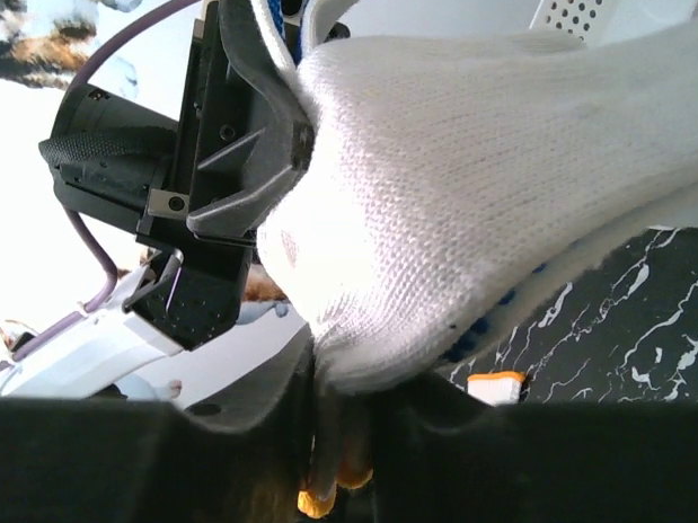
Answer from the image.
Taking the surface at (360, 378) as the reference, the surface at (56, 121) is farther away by 14.1 cm.
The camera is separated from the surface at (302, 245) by 11.5 cm.
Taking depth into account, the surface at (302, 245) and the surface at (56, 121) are 18.8 cm apart.
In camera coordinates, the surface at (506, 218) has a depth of 7.1 cm.
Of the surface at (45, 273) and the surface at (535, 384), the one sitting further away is the surface at (45, 273).
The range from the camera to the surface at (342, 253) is 9.6 cm.
